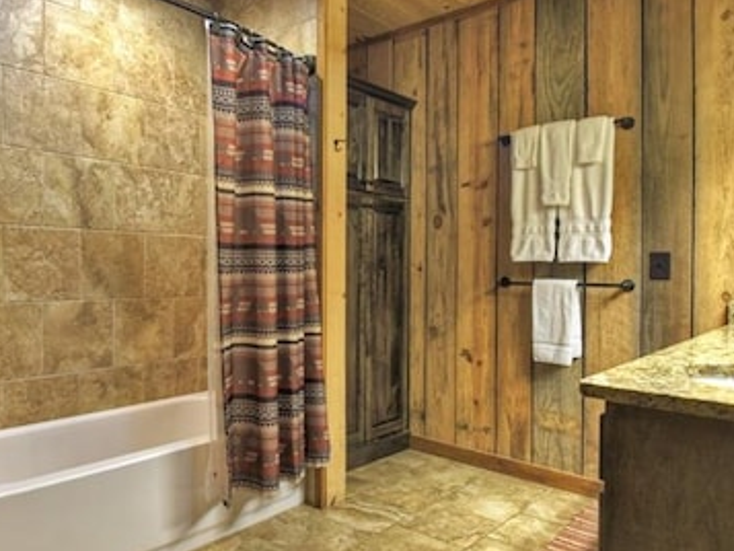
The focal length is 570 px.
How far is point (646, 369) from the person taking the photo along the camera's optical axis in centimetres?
139

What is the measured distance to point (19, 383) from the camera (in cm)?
215

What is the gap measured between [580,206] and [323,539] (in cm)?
181

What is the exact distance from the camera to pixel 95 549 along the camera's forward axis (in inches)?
67.6

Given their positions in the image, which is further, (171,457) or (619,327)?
(619,327)

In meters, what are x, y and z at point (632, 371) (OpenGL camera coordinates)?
(0.58, -0.21, -1.36)

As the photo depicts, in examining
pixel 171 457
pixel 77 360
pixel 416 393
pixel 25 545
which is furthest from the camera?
pixel 416 393

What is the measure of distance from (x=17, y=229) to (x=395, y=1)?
7.04 ft

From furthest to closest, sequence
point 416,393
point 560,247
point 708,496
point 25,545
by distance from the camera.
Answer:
point 416,393 → point 560,247 → point 25,545 → point 708,496

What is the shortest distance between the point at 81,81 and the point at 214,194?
0.92 meters

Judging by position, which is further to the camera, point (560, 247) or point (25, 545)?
point (560, 247)

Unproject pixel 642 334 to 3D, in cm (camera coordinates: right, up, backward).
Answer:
(119, -26, -267)

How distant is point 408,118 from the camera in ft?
10.7

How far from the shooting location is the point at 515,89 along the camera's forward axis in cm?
295

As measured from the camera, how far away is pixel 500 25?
2.99 metres

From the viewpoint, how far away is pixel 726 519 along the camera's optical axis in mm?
1089

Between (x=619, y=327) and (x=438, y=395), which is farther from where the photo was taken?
(x=438, y=395)

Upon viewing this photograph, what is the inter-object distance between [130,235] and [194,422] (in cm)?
95

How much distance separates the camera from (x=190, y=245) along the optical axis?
2.76 metres

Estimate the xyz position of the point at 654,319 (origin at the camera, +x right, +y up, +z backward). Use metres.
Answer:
(1.23, -0.19, -2.64)

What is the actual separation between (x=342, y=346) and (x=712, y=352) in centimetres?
136

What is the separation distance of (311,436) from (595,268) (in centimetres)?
152

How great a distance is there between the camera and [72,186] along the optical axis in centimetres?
229
